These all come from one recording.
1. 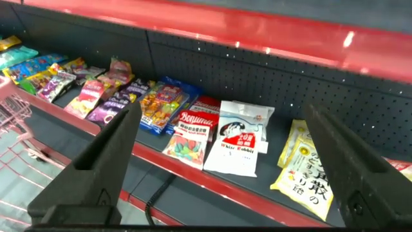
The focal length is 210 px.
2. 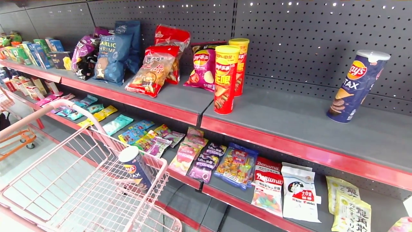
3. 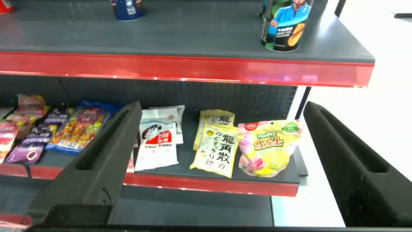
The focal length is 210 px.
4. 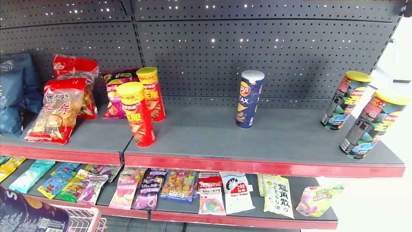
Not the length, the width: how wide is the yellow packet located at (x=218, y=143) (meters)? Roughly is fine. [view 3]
0.12m
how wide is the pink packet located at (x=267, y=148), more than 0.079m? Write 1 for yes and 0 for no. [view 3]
1
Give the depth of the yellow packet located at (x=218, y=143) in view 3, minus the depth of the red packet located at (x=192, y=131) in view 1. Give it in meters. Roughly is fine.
0.10m
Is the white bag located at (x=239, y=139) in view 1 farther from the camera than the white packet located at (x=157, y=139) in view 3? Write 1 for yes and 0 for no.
0
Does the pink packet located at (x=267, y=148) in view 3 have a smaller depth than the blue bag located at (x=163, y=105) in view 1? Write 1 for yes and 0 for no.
1
